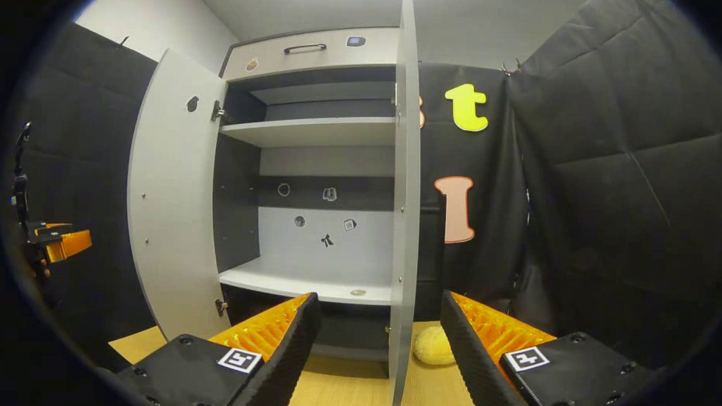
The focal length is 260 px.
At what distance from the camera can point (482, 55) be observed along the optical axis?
1024mm

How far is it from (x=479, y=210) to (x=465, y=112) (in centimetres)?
52.2

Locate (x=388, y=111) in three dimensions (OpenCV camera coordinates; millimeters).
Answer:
(87, -338, 756)

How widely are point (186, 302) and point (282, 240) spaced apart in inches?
16.31

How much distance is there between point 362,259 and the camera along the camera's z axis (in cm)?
79.6

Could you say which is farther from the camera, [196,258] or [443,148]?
[443,148]

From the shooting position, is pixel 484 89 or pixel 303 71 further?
pixel 484 89

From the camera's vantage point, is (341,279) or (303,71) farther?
(341,279)

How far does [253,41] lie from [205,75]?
0.17m

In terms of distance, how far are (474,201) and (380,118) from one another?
70.8 centimetres

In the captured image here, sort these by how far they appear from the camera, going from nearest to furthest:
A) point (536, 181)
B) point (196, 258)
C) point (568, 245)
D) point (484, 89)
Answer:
point (196, 258) < point (568, 245) < point (536, 181) < point (484, 89)

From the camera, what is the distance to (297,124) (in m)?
0.53

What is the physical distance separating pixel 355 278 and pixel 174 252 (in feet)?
1.69

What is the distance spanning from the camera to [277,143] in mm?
750

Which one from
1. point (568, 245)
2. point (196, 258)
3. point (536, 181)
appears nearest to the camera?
point (196, 258)

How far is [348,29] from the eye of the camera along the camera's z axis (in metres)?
0.49

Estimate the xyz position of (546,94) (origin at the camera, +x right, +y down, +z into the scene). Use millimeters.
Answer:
(690, -456, 658)

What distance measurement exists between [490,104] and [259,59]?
3.409ft

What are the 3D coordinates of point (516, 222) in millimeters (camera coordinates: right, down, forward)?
(691, 108, 959)

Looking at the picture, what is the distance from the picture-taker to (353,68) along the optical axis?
0.51 meters

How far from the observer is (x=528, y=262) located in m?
0.92

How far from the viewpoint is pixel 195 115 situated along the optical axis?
49.0 cm

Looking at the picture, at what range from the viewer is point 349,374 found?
0.55 meters
